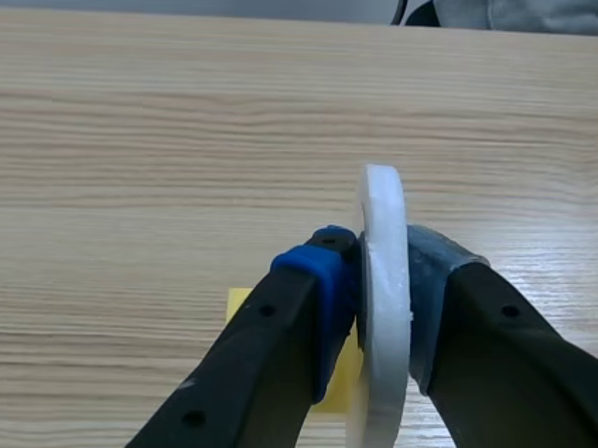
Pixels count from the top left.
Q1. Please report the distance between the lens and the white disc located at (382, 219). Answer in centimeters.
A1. around 10.6 centimeters

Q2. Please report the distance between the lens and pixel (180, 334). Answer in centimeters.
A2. around 22.1 centimeters

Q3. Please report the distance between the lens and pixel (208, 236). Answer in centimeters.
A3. around 24.8 centimeters

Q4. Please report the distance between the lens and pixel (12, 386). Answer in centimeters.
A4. around 21.0 centimeters

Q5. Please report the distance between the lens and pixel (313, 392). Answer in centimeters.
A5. around 11.0 centimeters

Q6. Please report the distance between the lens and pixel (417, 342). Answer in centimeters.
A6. around 11.0 centimeters

